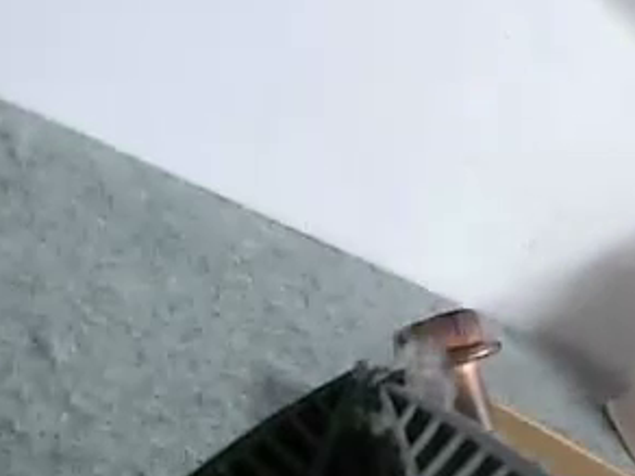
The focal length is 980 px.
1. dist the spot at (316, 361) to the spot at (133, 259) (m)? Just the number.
0.092
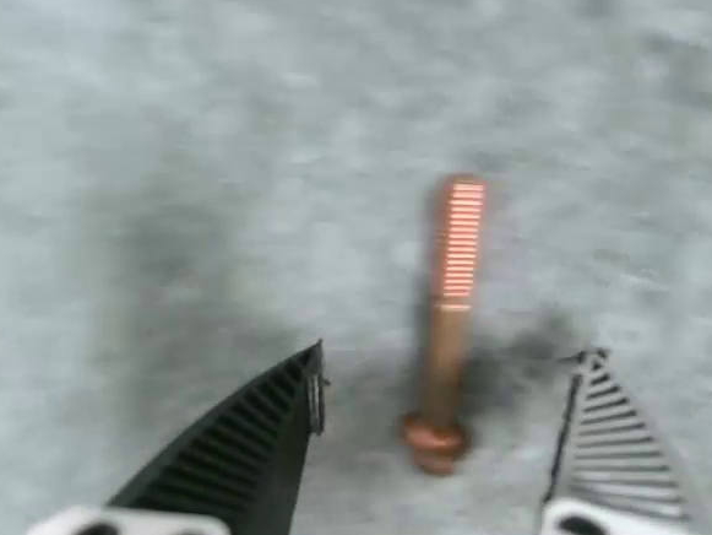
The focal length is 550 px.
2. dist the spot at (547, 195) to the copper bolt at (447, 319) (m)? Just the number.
0.038
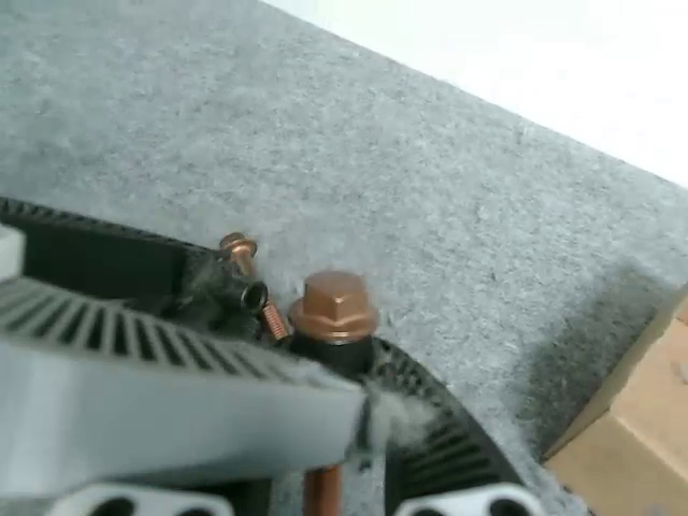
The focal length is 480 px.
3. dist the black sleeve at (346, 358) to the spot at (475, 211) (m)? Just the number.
0.240
